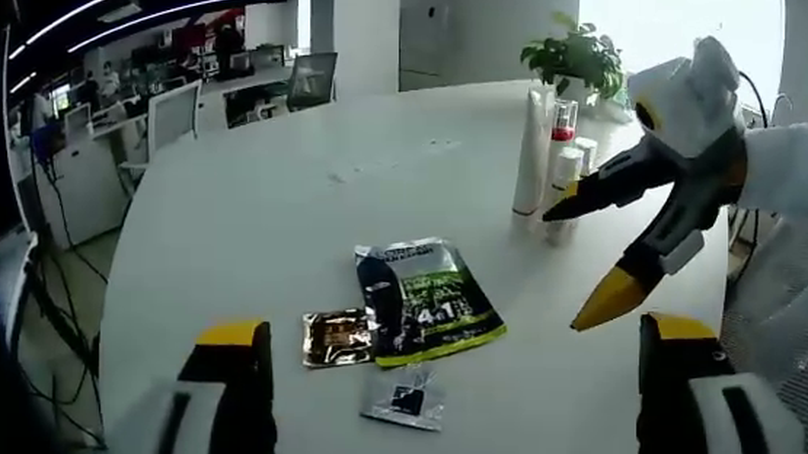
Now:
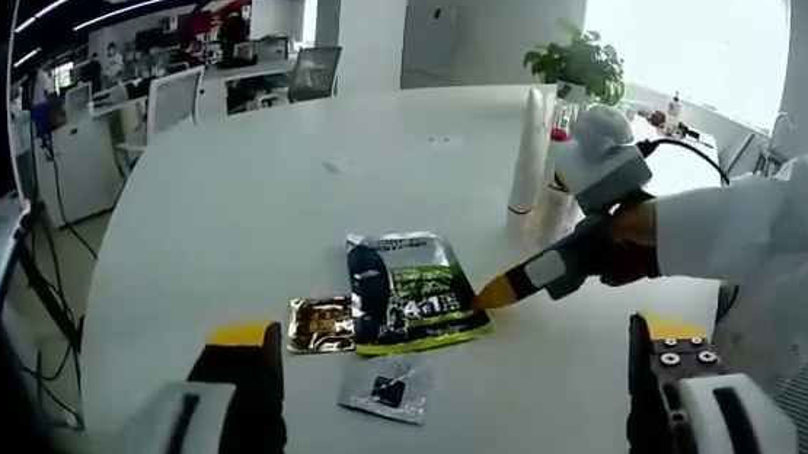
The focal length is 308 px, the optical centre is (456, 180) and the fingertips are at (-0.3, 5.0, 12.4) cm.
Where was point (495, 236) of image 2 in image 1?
[501, 239]
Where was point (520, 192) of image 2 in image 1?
[524, 193]
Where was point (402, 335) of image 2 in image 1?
[419, 344]
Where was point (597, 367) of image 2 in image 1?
[607, 367]
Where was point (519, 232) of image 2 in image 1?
[524, 233]
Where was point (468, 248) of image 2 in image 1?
[475, 252]
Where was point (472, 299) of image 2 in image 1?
[484, 302]
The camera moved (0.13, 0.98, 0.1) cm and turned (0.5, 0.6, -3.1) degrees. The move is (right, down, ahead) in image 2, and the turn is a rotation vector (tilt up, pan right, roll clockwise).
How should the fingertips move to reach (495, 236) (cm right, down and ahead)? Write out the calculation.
Same point in image 1: (501, 239)
Lens distortion: small
With the camera's turn undone = (501, 239) rotated by (-0.5, -0.6, 3.1) degrees = (494, 244)
Shift in y = 244 − 236 = 8 px, too small to triangulate
Estimated depth ≈ 37.5 cm
Right of the camera = (x − centre x) × depth / focal length = (495 − 456) × 37.5 / 308 = 4.7 cm
Down from the camera = (y − centre y) × depth / focal length = (236 − 180) × 37.5 / 308 = 6.8 cm
From the fingertips = (right, down, depth) − fingertips = (4.7, 6.8, 37.5) − (-0.3, 5.0, 12.4) = (5.0, 1.8, 25.1) cm
Between the fingers? no
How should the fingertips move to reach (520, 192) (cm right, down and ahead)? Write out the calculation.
Same point in image 1: (524, 193)
Lens distortion: small
With the camera's turn undone = (524, 193) rotated by (-0.5, -0.6, 3.1) degrees = (520, 199)
Shift in y = 199 − 192 = 7 px, too small to triangulate
Estimated depth ≈ 35.7 cm
Right of the camera = (x − centre x) × depth / focal length = (520 − 456) × 35.7 / 308 = 7.4 cm
Down from the camera = (y − centre y) × depth / focal length = (192 − 180) × 35.7 / 308 = 1.4 cm
From the fingertips = (right, down, depth) − fingertips = (7.4, 1.4, 35.7) − (-0.3, 5.0, 12.4) = (7.7, -3.6, 23.3) cm
Between the fingers? no
